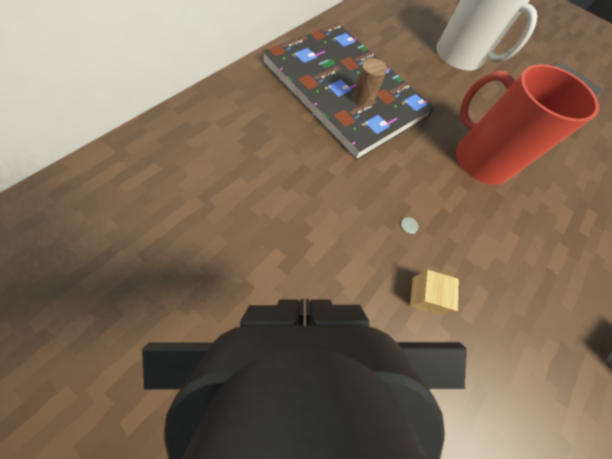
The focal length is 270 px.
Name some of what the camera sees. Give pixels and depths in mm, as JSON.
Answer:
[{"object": "book", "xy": [331, 85], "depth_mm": 388}, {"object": "cube", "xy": [434, 293], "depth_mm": 265}, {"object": "mug", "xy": [522, 120], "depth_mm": 290}, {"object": "coin", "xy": [409, 225], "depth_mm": 328}, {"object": "cylinder", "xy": [369, 82], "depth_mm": 344}]

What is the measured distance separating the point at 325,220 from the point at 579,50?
2.124ft

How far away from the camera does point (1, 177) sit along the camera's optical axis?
1.398 feet

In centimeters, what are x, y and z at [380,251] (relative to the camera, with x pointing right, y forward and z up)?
(8.4, 31.2, -2.4)

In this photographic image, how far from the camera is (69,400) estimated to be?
22.6 centimetres

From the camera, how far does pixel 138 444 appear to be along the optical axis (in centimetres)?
22.0

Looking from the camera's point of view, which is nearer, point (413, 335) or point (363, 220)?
point (413, 335)

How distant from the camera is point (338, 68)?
0.405m

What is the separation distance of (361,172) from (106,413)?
0.350m

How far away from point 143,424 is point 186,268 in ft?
0.434

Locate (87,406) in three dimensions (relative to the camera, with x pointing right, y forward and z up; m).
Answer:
(-0.179, 0.226, -0.146)

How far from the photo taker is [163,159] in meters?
0.329

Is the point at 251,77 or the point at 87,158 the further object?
the point at 251,77

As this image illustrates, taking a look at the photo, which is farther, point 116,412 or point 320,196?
point 320,196

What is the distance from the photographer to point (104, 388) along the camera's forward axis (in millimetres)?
232

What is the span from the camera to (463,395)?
0.856ft

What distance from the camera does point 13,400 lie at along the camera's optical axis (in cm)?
22.2

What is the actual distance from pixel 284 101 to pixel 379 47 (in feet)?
0.703
